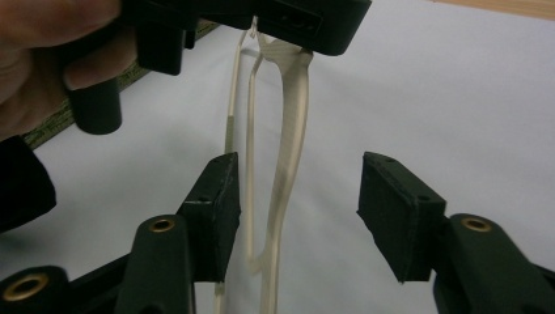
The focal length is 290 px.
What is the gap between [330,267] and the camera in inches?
6.88

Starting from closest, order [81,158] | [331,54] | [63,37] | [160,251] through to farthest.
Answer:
1. [160,251]
2. [63,37]
3. [331,54]
4. [81,158]

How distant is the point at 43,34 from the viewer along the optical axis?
8.8cm

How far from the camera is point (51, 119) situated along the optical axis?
30.3cm

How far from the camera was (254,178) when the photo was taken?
0.227 metres

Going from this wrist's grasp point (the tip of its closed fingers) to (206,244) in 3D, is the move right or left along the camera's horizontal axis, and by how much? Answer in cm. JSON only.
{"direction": "left", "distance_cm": 2.7}

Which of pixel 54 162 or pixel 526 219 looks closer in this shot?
pixel 526 219

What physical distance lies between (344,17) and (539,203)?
17.1cm

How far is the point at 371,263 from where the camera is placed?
17.1cm

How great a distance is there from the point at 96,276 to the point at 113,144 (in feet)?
0.856

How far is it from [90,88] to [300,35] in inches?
4.46

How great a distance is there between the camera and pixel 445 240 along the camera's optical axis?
68mm

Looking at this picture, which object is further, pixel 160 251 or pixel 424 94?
pixel 424 94

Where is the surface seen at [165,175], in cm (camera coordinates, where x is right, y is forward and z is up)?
(-9.7, 24.7, -1.7)

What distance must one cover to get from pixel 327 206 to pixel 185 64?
0.847 feet

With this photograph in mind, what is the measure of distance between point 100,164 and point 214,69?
15.7 centimetres

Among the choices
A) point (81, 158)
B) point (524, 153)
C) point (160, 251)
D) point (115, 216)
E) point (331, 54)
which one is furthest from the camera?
point (81, 158)

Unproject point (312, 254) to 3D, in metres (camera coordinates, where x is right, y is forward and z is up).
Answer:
(0.023, 0.181, -0.062)

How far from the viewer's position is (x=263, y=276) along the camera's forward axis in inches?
7.02

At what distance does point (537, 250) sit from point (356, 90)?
0.171 meters

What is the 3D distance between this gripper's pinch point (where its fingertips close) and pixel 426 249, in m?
0.052

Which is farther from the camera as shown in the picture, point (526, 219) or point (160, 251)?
point (526, 219)

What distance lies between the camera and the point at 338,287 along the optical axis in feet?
0.548

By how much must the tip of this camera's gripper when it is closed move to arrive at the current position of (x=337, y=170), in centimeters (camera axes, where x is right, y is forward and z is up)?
(3.7, 10.3, -0.4)

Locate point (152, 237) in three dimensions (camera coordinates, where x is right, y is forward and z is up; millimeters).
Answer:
(-28, 64, -18)

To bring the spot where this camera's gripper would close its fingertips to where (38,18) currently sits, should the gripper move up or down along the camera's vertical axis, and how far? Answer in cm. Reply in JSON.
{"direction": "up", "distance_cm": 4.8}

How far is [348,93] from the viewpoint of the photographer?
0.264 meters
